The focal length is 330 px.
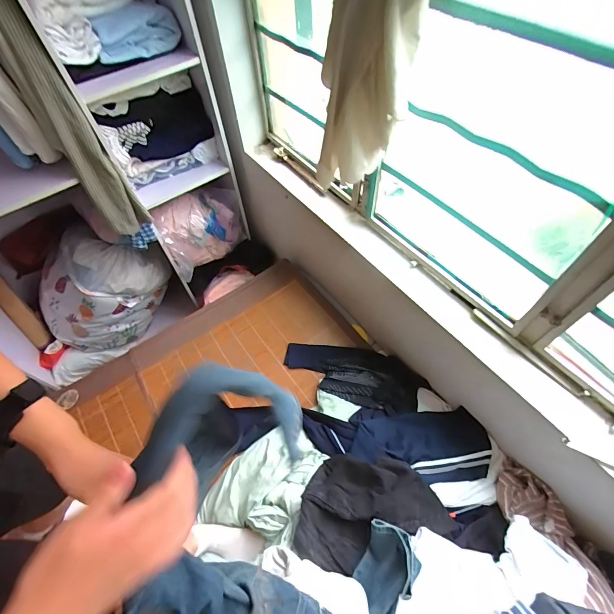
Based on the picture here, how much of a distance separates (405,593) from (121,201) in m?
1.361

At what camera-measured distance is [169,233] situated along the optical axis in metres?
1.442

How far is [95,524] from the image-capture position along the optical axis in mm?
249

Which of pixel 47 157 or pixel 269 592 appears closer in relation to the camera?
pixel 269 592

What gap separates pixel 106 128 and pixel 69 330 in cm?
89.9

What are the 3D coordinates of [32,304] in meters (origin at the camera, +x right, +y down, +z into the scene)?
(-1.282, -0.008, 1.546)

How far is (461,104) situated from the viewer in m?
0.766

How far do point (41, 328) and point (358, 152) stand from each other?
1.680 metres

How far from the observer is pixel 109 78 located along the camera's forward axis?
3.365 feet

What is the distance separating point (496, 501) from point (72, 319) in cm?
169.6

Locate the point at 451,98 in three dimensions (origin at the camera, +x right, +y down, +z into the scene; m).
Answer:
(0.311, -0.446, 0.744)

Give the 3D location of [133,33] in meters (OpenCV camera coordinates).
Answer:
(-0.505, -0.793, 1.009)

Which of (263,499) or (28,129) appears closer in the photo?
(263,499)

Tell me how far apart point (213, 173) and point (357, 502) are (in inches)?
50.60

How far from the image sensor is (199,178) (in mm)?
1386

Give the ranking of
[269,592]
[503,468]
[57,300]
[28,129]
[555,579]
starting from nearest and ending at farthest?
[269,592]
[555,579]
[503,468]
[28,129]
[57,300]

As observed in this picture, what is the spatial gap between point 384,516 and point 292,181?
106.8 centimetres

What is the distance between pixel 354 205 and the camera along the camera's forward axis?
1083mm

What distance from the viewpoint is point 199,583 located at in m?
0.449

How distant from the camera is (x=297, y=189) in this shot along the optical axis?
1175mm

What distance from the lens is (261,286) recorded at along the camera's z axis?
1.423m

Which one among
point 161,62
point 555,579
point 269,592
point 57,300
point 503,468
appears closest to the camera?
point 269,592
